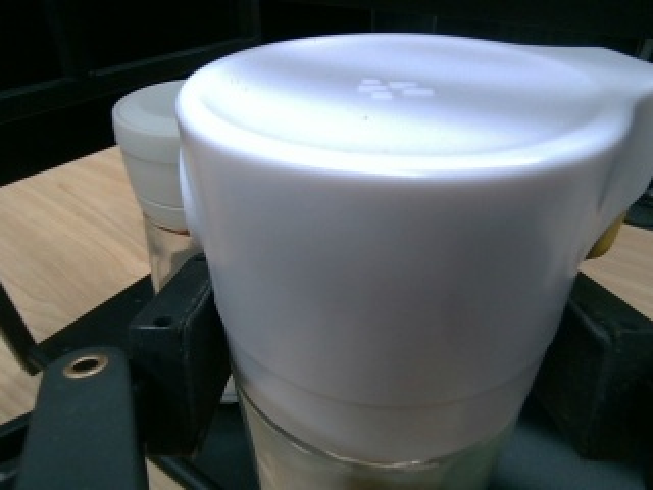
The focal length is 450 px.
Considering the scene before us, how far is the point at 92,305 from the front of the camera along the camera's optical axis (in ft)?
0.923

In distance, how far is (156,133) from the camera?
5.28 inches

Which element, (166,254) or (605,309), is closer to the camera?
(605,309)

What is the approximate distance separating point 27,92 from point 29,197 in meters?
0.242

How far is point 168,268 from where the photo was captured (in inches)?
6.72

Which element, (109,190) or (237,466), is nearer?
(237,466)

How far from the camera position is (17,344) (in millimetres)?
224

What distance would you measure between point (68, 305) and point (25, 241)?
9.5cm

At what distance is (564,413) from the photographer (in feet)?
0.241

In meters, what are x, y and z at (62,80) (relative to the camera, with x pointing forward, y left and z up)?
(0.205, 0.122, 0.076)

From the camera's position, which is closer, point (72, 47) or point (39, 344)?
point (72, 47)

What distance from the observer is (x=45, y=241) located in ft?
1.108

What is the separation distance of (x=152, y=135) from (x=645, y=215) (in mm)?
1866

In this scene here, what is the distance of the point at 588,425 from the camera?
0.067 m

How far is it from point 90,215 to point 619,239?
433 millimetres

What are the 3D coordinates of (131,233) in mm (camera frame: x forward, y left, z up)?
(349, 152, 9)

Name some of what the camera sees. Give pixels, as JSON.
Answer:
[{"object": "held jar", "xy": [392, 256]}]

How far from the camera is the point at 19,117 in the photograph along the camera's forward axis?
0.632 feet
